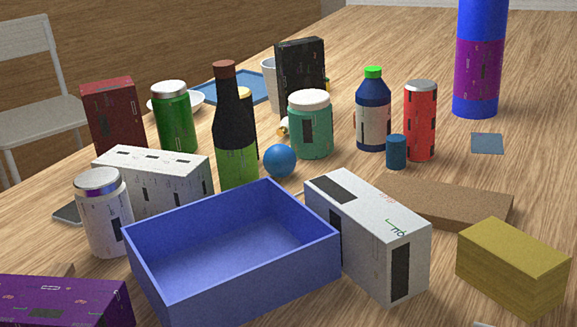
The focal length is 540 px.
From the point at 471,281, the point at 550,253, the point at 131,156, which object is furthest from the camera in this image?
the point at 131,156

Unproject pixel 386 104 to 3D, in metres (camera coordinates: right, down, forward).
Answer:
(0.168, -0.101, 0.930)

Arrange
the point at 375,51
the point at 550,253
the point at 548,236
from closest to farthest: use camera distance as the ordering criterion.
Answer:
the point at 550,253 → the point at 548,236 → the point at 375,51

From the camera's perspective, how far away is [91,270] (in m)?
0.72

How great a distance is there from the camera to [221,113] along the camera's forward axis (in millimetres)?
742

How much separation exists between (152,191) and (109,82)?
0.867 ft

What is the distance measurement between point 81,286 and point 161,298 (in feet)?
0.33

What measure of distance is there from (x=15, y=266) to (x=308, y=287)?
41.3 cm

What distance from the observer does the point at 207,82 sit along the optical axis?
4.448 feet

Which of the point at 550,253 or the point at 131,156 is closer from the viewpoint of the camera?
the point at 550,253

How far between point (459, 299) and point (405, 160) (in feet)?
1.06

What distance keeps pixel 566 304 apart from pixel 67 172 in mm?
829

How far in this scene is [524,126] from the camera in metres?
1.01

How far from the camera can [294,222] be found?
735 mm

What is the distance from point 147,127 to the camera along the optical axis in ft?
3.79

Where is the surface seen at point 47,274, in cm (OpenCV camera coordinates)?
(-31.1, 14.2, 69.7)

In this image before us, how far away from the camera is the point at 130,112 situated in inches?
36.56

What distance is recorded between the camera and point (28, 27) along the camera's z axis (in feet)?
8.02

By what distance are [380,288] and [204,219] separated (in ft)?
0.87

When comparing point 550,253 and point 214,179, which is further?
point 214,179

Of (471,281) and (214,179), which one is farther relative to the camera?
(214,179)

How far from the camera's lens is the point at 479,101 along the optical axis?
3.405ft

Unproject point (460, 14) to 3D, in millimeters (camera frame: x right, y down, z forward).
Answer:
(317, -274, 995)
